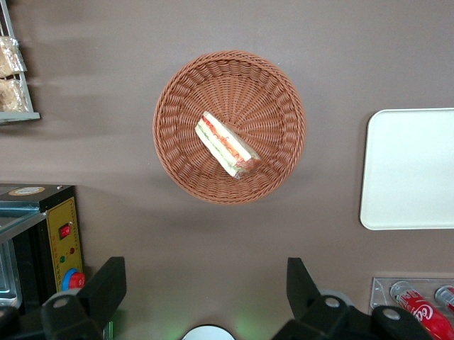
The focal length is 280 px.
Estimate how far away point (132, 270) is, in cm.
65.9
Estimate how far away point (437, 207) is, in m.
0.61
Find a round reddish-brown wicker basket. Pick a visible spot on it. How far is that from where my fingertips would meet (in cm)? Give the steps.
Where the fingertips would meet: pixel (208, 261), depth ≈ 16.3 cm
Round reddish-brown wicker basket: pixel (277, 93), depth ≈ 53.0 cm
Ahead = object depth - fingertip depth = 53.0 - 16.3 = 36.7 cm
Right of the fingertips ≈ 10.5 cm
Down from the fingertips ≈ -20.8 cm
Total distance = √(ahead² + right² + down²) = √(36.7² + 10.5² + (-20.8)²) = 43.5 cm
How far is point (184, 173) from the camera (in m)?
0.57
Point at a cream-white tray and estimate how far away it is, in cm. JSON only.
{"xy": [411, 171], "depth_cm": 58.9}
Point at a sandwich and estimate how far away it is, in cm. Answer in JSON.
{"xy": [227, 145], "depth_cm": 48.6}
